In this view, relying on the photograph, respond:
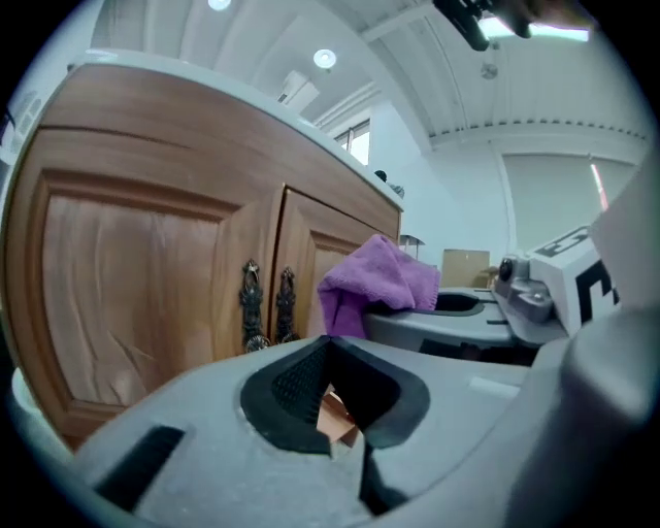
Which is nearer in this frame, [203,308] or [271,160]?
[203,308]

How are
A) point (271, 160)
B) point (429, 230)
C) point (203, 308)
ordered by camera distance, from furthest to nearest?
point (429, 230) > point (271, 160) > point (203, 308)

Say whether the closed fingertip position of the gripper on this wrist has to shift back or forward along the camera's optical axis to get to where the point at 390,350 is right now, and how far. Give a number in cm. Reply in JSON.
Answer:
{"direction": "back", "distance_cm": 2.9}

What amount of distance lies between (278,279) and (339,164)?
175mm

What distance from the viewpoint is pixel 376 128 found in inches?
112.09

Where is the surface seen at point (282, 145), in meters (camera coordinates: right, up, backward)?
(-0.051, 0.122, -0.139)

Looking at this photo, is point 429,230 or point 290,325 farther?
point 429,230

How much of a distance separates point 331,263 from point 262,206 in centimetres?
11.3

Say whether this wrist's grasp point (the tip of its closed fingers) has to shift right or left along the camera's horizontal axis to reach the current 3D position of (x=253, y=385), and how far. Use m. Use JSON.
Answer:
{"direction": "left", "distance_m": 0.039}

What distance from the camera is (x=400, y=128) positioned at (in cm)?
243.7

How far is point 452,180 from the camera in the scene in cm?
186.0

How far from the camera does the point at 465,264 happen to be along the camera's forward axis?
1.696 meters

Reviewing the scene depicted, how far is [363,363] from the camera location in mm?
71

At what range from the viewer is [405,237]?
5.748 feet

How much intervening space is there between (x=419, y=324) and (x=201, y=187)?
183 millimetres

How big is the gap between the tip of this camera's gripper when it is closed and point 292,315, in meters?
0.072

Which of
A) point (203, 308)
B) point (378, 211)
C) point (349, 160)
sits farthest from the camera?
point (378, 211)

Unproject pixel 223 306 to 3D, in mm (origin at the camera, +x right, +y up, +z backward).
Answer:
(-92, -39, -116)

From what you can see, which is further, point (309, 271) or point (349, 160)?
point (349, 160)

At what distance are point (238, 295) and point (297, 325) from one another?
76mm

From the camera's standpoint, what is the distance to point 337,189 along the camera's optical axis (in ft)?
0.655

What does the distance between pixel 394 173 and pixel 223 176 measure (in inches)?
124.21

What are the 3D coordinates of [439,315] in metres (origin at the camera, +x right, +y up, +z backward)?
(0.071, -0.035, -0.087)

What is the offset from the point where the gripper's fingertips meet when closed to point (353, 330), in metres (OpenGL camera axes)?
(0.010, -0.003, -0.009)

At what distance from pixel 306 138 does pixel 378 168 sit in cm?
328.6

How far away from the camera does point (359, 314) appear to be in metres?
0.113

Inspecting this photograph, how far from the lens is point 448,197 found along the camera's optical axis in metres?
1.914
